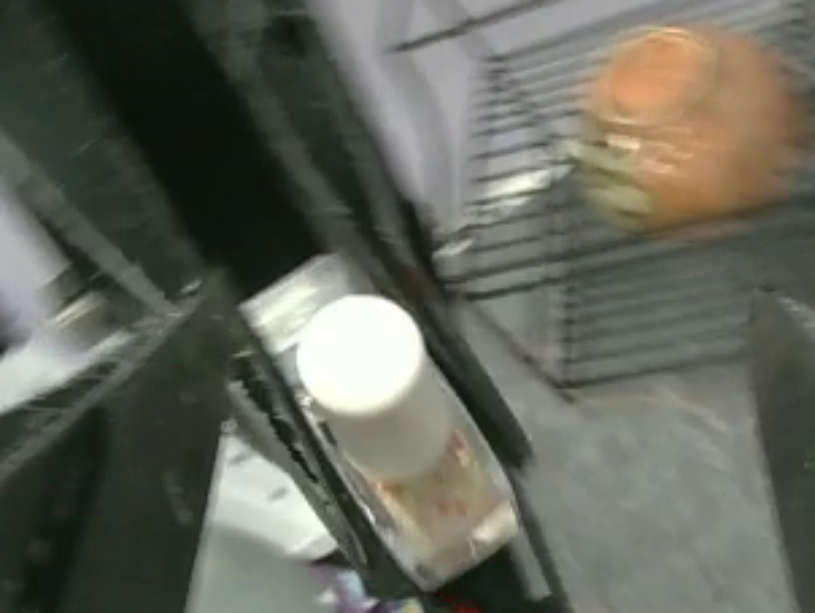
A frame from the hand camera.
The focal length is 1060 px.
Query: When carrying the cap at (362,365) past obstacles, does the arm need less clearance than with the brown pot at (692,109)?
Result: Yes
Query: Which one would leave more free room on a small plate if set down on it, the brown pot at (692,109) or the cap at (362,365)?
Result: The cap
